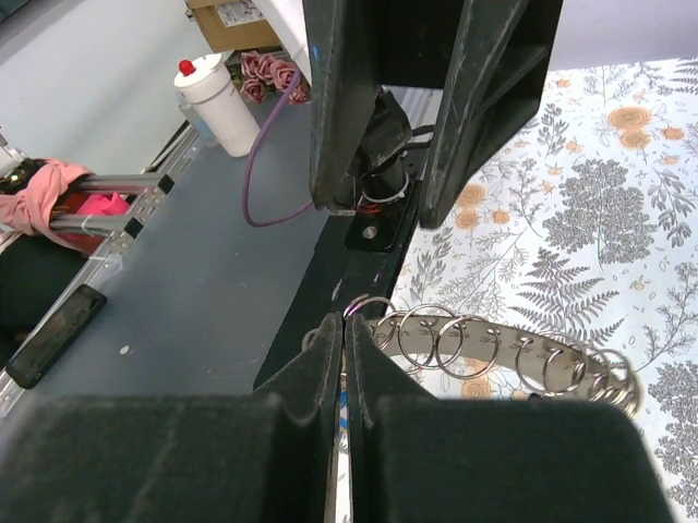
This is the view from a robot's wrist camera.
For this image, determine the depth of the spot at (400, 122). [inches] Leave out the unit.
19.4
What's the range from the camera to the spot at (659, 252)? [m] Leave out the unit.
0.419
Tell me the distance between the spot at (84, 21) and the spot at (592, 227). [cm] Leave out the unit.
247.3
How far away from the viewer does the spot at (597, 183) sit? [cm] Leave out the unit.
49.1
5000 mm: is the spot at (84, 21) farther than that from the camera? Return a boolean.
false
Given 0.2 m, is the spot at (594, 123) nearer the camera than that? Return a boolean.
false
